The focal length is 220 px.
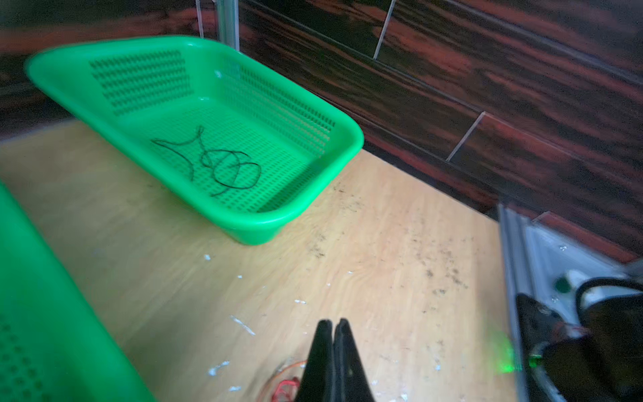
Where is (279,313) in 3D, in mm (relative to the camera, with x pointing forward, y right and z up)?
(246, -55, -113)

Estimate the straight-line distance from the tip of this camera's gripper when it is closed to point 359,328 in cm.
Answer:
18.8

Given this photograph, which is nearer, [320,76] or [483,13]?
[483,13]

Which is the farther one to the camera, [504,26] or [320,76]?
[320,76]

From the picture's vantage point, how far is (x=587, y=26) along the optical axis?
0.304 meters

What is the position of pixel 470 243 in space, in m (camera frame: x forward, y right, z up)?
(0.399, 0.249, -0.065)

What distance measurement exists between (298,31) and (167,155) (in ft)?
1.138

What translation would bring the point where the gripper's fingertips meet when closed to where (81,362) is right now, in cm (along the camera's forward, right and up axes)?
(2.0, -12.8, -2.6)

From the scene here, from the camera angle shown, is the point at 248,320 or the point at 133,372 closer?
the point at 133,372

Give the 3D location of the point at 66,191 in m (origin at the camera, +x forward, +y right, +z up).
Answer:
(0.268, -0.314, 0.013)

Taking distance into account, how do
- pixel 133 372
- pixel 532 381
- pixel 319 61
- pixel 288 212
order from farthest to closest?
1. pixel 319 61
2. pixel 532 381
3. pixel 288 212
4. pixel 133 372

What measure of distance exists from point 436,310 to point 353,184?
225 millimetres

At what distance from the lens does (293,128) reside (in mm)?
406

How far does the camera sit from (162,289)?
23.1 cm

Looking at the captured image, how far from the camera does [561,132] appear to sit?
37.7cm

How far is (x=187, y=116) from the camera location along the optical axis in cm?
39.7

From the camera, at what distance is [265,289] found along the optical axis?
10.16 inches

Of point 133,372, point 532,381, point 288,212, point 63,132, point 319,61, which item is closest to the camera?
point 133,372

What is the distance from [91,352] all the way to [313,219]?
25.0cm

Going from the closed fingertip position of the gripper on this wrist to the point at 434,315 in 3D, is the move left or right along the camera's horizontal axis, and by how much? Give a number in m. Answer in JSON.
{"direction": "right", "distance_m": 0.136}

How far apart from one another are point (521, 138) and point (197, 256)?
546 mm

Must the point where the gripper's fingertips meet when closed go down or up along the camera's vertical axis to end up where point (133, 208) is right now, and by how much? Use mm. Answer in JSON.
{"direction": "up", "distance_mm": 45}

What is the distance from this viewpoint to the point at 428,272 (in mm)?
337

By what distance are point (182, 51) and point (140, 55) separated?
6.3 cm

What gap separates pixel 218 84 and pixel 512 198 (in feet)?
2.065

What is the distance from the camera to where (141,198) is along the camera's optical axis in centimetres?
28.7

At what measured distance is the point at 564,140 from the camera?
1.252 feet
